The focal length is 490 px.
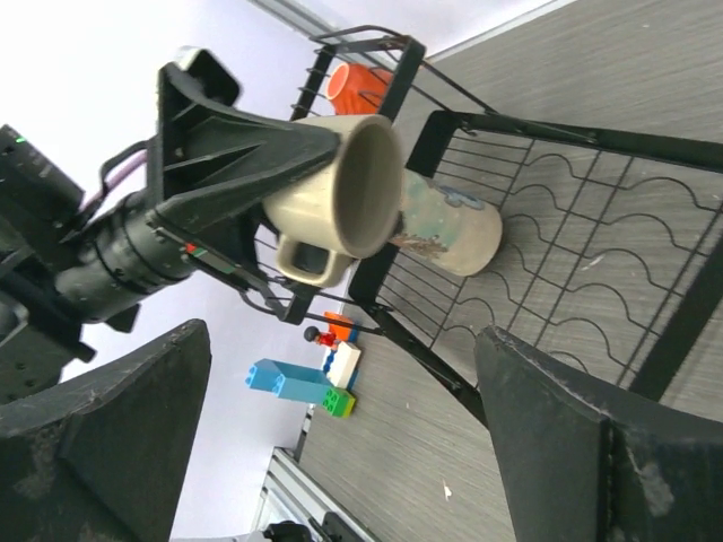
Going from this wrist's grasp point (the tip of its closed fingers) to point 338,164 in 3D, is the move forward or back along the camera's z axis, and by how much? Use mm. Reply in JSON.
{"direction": "forward", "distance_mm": 57}

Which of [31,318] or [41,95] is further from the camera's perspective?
[41,95]

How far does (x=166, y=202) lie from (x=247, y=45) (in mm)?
677

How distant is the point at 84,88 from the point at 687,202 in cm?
73.3

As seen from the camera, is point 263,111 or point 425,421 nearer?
point 425,421

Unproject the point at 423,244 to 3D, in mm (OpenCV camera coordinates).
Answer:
(65, -28, 524)

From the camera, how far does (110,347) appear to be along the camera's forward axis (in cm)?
71.4

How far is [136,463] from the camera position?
0.097m

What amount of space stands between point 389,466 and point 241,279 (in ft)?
1.490

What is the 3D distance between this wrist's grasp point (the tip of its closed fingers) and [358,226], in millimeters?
101

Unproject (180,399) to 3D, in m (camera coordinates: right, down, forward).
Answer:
(-0.046, 0.032, 0.122)

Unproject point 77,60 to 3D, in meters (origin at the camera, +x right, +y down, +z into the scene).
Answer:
(-0.391, -0.290, 0.661)

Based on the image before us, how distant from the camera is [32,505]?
6.5cm

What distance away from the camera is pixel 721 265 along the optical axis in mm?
348

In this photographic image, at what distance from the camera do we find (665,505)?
62 mm

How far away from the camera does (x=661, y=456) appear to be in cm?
6.2

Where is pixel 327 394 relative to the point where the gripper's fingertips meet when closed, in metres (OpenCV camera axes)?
(-0.046, 0.165, 0.579)

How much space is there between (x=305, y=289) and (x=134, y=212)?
0.339ft

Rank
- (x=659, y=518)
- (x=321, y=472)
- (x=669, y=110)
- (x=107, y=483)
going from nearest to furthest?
(x=659, y=518) < (x=107, y=483) < (x=669, y=110) < (x=321, y=472)

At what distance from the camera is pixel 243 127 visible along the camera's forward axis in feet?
0.748

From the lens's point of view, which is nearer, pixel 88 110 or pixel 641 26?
pixel 641 26

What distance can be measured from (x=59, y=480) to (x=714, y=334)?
0.445 metres

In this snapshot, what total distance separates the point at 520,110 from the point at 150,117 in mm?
523

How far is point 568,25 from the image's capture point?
599 mm

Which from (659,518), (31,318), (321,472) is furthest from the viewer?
(321,472)

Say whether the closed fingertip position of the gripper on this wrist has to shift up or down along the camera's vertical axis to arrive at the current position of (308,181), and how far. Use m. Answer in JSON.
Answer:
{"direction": "up", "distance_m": 0.059}

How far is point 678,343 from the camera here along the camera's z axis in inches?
14.14
